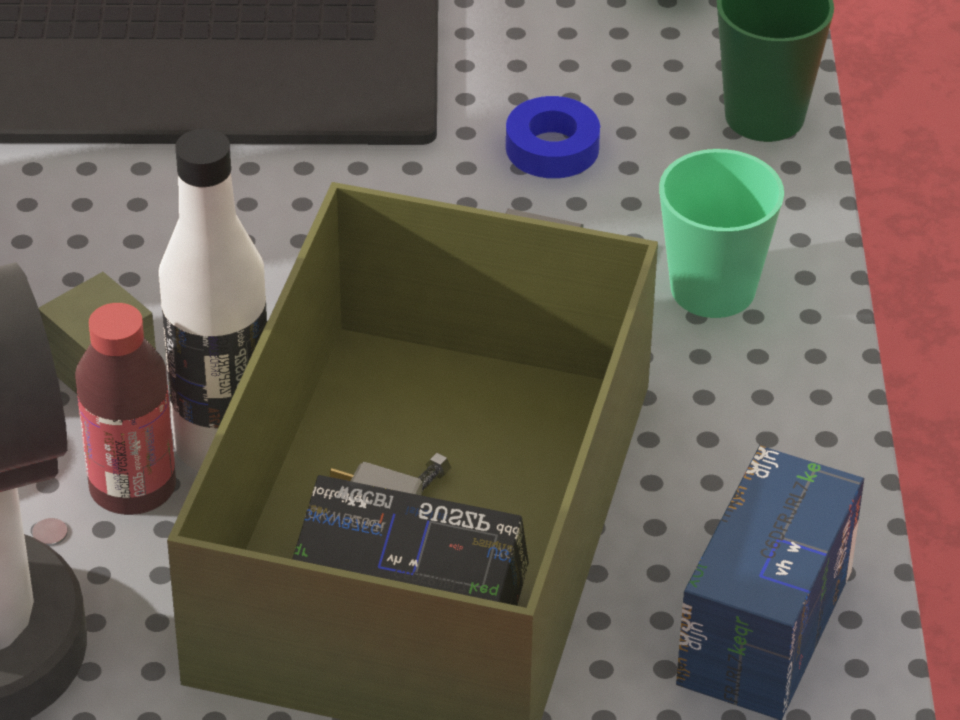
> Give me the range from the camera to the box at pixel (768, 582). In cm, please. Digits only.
164
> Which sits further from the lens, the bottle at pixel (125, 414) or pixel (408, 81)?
pixel (408, 81)
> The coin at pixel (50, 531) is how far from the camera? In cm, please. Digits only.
177
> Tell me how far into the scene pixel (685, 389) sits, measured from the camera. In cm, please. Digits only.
186
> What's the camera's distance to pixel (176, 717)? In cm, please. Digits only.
167
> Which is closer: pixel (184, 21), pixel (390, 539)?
pixel (390, 539)
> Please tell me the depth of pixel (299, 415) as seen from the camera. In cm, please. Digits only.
182
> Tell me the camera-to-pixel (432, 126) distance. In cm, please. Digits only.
202
